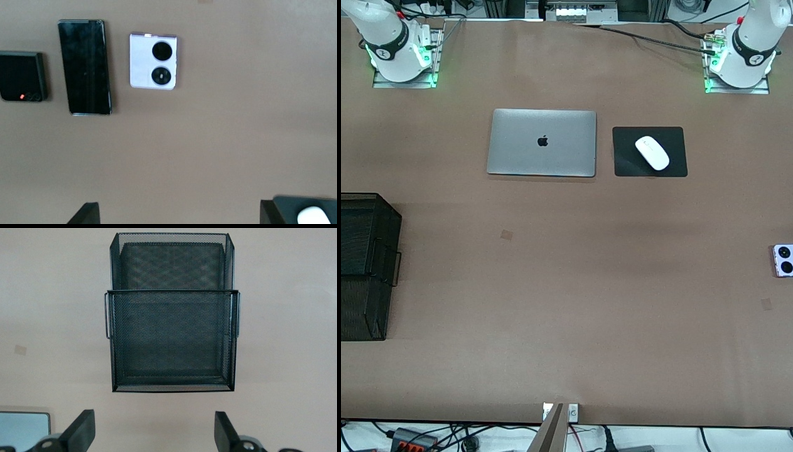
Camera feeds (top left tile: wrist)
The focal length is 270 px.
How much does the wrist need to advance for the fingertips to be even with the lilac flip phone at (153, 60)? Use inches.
In the gripper's forward direction, the gap from the tips to the lilac flip phone at (153, 60) measures 11.1 inches.
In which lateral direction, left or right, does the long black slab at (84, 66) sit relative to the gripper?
With the gripper as reference, the long black slab at (84, 66) sits to the left.
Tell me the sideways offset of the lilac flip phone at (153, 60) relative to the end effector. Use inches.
Relative to the jaws, the side-to-side position of the lilac flip phone at (153, 60) is 2.4 inches to the left.
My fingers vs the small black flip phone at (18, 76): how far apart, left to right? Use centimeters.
With respect to the gripper tips, the lateral displacement of the small black flip phone at (18, 76) is 28.6 centimeters to the left.
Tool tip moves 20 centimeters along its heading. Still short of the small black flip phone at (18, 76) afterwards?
yes
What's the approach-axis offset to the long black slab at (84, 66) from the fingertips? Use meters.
The gripper's remaining advance to be level with the long black slab at (84, 66) is 0.286 meters.
